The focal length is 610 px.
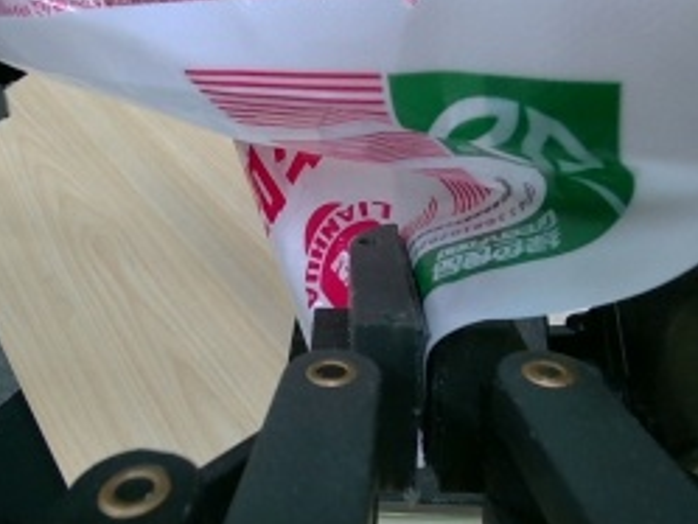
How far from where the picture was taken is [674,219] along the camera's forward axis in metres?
0.070

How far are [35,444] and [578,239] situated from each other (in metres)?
0.412

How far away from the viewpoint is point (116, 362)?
0.298 metres

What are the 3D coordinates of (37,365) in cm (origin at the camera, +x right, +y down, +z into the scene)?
(-15.7, 5.2, 31.0)

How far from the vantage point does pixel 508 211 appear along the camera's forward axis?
0.278ft

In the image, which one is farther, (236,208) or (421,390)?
(236,208)

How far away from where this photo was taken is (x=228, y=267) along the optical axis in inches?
12.23

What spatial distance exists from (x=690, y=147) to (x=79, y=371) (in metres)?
0.298

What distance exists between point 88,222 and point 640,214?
341 millimetres

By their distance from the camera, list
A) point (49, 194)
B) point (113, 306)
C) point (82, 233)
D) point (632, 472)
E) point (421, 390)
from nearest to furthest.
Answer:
point (632, 472), point (421, 390), point (113, 306), point (82, 233), point (49, 194)

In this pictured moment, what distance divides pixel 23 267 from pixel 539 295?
1.127 ft

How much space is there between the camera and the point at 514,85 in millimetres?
68

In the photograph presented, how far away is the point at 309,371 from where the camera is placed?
7.3 cm

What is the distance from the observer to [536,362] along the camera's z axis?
0.074m

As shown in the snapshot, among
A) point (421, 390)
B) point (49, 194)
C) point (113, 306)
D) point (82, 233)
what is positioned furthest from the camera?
point (49, 194)

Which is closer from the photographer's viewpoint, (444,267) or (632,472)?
(632,472)

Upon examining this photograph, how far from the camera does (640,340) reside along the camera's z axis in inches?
4.39

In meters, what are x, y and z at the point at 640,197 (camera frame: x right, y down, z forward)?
(0.034, -0.008, 0.071)

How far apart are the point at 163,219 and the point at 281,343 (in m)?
0.114

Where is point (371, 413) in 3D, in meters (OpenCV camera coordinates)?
(0.002, 0.016, 0.066)

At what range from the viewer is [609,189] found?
0.072m

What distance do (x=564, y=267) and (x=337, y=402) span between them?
0.114 feet

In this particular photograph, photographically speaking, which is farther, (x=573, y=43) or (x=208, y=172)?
(x=208, y=172)
